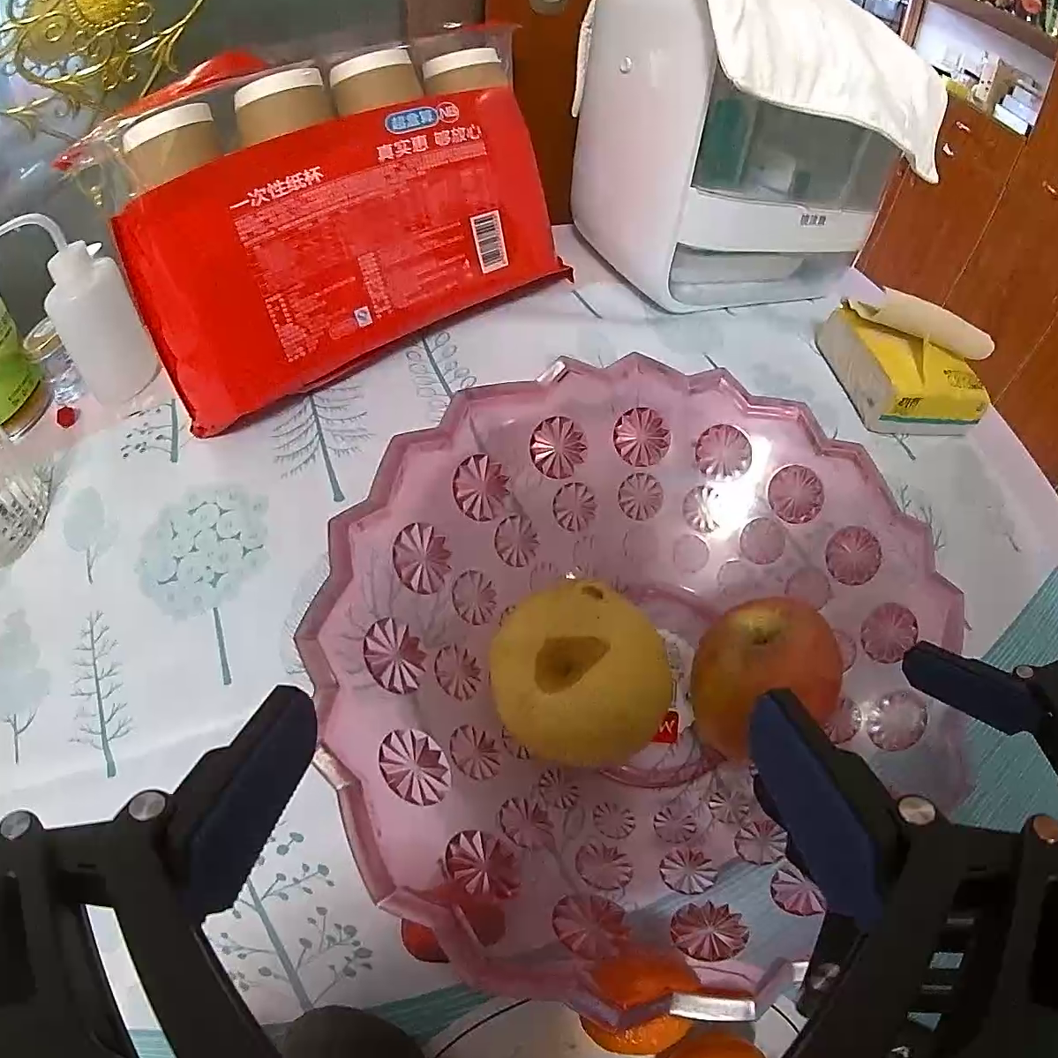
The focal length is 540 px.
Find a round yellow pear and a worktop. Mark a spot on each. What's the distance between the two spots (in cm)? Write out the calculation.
Round yellow pear: pixel (578, 673), depth: about 18.3 cm
Worktop: pixel (87, 607), depth: about 23.6 cm
Offset in the image plane: about 27.1 cm
Depth offset = 23.6 - 18.3 = 5.3 cm
Straight-line distance = sqrt(offset in the image plane^2 + depth offset^2) = sqrt(27.1^2 + 5.3^2) = 27.6 cm
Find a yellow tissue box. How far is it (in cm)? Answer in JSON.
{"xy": [900, 369], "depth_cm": 31.2}
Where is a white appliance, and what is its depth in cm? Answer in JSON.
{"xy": [741, 148], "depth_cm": 26.6}
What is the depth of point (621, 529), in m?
0.267
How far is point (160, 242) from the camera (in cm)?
20.2
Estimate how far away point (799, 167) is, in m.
0.293
